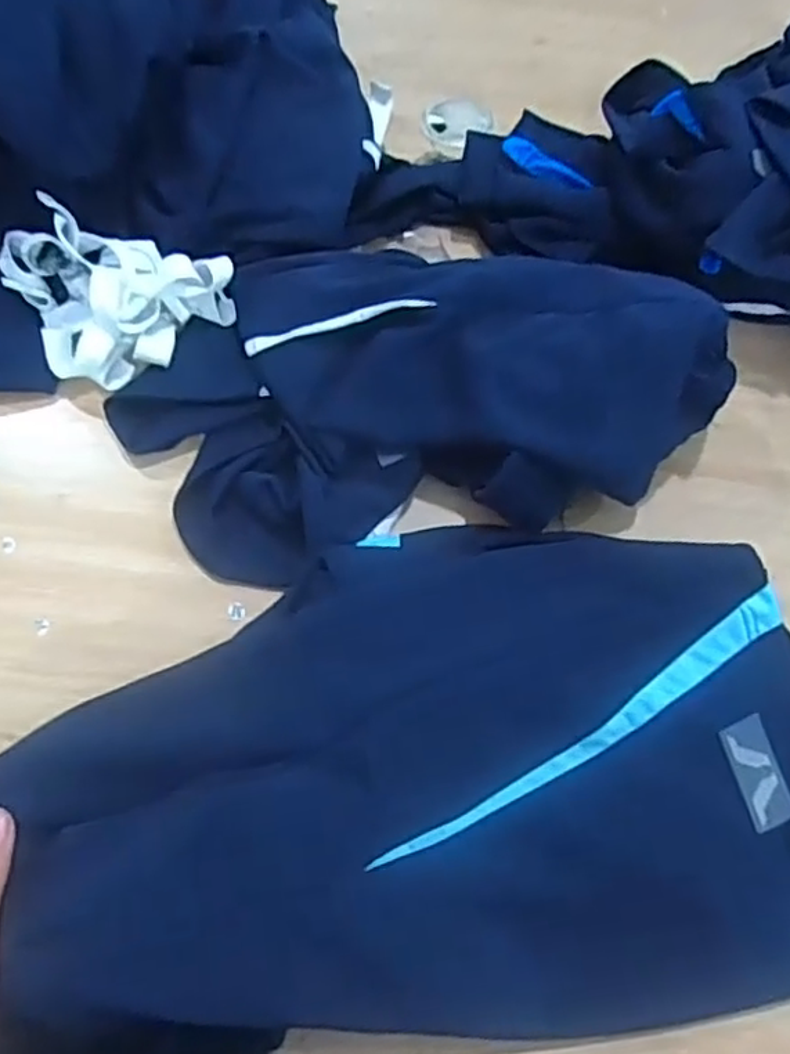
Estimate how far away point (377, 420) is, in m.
0.485
